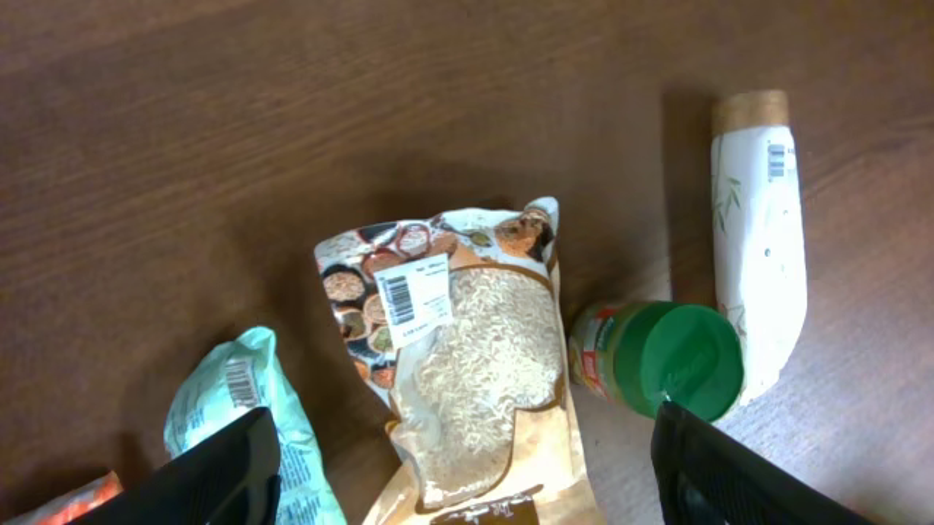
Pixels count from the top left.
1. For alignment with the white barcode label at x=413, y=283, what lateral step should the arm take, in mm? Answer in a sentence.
To line the gripper up with the white barcode label at x=413, y=283, it needs to move 29 millimetres to the left.
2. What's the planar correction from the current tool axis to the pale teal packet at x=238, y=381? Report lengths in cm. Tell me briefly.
Move 11.2 centimetres to the left and 8.1 centimetres down.
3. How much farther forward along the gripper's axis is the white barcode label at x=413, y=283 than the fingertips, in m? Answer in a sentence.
Ignoring sideways offset, the white barcode label at x=413, y=283 is ahead of the fingertips along the approach axis by 0.150 metres.
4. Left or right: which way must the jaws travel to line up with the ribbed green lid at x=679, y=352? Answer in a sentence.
From the hand's current position, the ribbed green lid at x=679, y=352 is to the right.
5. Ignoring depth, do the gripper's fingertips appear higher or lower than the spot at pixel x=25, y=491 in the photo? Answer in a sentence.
The gripper's fingertips are higher in the photo.
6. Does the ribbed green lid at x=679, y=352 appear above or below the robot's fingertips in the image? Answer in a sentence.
The ribbed green lid at x=679, y=352 appears above the robot's fingertips in the image.
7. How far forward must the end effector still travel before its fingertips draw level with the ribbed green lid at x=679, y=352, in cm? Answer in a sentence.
Counting only the direction the gripper points, the ribbed green lid at x=679, y=352 is ahead of the jaw tips by 13.0 centimetres.
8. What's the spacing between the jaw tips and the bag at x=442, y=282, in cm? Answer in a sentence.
From the end effector fingertips to the bag at x=442, y=282 it is 17.4 centimetres.
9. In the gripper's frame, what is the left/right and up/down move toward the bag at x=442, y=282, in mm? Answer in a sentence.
The gripper should go 14 millimetres to the left and 55 millimetres down.
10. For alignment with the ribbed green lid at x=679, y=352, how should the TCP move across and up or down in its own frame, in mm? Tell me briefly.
Go 110 millimetres to the right and 78 millimetres down.
